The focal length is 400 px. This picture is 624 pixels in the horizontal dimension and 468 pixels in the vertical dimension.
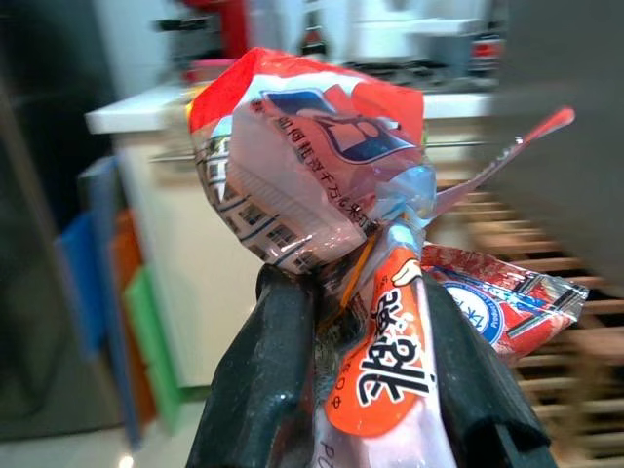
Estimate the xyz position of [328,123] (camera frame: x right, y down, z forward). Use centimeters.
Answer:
(0.2, -2.1, 7.5)

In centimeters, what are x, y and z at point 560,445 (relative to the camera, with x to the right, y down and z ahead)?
(28.6, 24.9, 46.4)

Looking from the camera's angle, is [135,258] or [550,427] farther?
[135,258]

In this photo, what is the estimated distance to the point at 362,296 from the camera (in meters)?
0.075

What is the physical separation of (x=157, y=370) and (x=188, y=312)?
0.485 ft

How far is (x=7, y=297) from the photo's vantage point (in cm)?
78.5

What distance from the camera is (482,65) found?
0.996 m

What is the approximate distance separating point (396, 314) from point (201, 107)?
0.056 metres

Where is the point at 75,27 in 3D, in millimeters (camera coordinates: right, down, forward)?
(-550, -469, 896)

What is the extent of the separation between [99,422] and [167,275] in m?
0.445

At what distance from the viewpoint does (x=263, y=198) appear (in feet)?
0.257

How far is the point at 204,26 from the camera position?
3.129 feet

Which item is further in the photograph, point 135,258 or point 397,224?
point 135,258

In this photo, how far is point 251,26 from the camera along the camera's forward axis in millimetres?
909

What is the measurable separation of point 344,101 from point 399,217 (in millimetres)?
25

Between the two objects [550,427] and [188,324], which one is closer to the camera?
[550,427]

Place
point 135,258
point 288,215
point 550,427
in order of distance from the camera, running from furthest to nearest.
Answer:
point 135,258
point 550,427
point 288,215

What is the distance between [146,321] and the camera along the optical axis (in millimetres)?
831

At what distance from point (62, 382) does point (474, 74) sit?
4.035ft

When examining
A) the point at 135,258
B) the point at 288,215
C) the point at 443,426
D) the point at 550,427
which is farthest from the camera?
the point at 135,258

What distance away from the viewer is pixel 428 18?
3.296 feet

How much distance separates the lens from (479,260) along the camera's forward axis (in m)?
0.111
